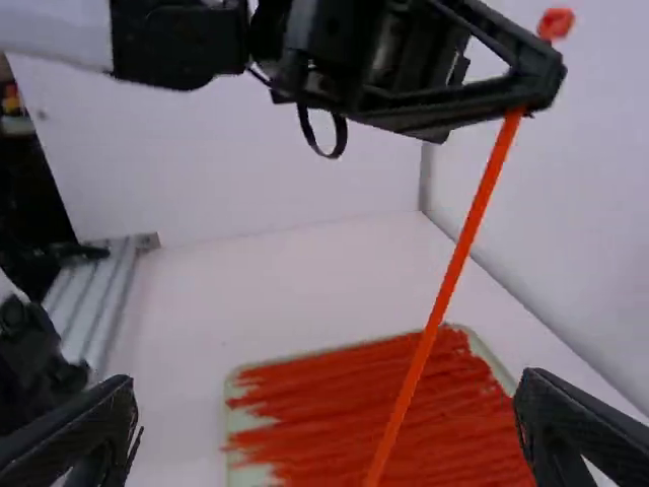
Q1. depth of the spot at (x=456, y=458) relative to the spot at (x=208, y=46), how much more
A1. Around 8.2in deeper.

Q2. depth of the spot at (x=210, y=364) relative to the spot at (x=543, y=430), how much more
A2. Around 19.3in deeper.

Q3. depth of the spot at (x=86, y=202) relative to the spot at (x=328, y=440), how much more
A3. Around 13.0in deeper.

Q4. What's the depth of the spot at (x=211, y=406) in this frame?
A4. The depth is 20.1in.

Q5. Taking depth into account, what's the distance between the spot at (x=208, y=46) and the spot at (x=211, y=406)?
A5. Straight line: 17.2in.

